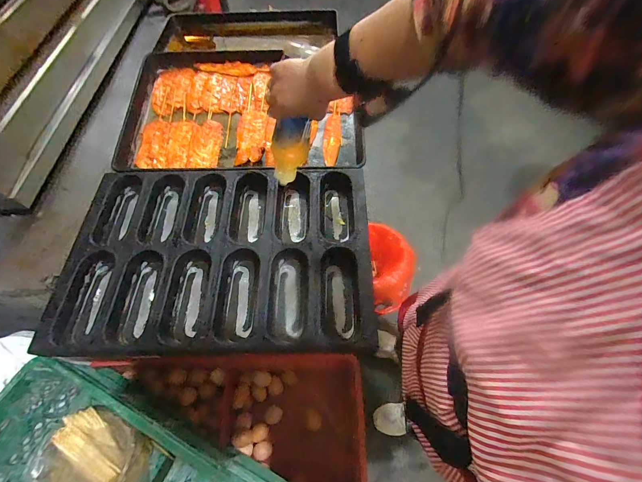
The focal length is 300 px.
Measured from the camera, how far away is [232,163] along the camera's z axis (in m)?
0.759

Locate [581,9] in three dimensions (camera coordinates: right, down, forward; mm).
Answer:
(183, -161, 209)

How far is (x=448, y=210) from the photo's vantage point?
161.8 centimetres

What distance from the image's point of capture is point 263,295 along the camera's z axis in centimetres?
57.1

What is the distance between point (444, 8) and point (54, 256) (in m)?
0.873

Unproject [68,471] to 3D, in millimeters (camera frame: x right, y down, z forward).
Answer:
(-465, 426, 557)

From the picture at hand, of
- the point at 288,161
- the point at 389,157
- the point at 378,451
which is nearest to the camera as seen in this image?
the point at 288,161

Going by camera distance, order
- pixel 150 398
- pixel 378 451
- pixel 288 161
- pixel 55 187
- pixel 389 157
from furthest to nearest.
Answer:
pixel 389 157, pixel 378 451, pixel 55 187, pixel 150 398, pixel 288 161

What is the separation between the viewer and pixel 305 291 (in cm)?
60.7

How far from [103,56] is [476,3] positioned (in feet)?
3.911

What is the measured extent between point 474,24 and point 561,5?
0.222 feet

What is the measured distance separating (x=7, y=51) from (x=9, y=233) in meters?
0.432

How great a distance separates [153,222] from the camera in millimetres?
672

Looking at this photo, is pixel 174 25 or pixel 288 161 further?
pixel 174 25

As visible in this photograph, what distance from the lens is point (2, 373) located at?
0.578m

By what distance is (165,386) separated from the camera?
723mm

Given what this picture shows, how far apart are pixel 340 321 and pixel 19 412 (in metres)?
0.636

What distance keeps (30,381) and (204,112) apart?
0.696 metres

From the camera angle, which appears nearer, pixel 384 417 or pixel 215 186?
pixel 215 186

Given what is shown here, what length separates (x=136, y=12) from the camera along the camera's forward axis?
3.744ft

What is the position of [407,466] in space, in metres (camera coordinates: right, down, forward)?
(0.294, 0.769, 1.004)

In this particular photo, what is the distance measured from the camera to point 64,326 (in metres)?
0.557

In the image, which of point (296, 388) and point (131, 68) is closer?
point (296, 388)
